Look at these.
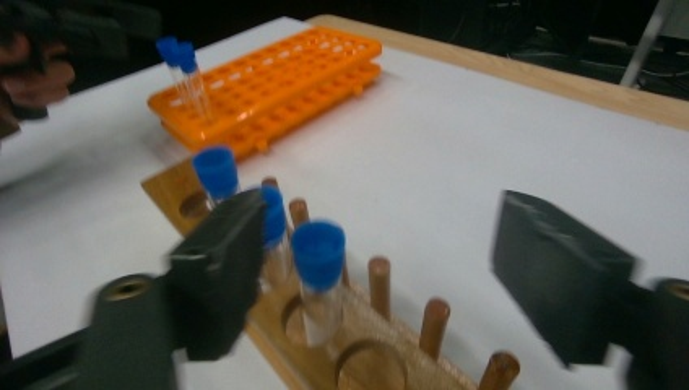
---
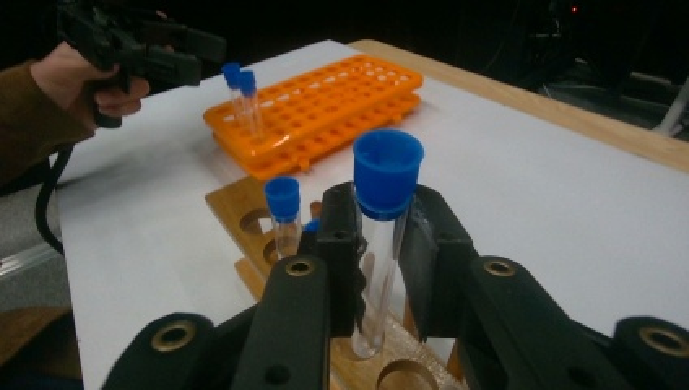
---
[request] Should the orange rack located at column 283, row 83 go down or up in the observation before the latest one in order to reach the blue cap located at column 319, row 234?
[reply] down
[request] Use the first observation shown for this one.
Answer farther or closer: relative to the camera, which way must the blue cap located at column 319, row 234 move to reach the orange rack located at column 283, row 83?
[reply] farther
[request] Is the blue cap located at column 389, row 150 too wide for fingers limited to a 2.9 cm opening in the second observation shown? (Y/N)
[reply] N
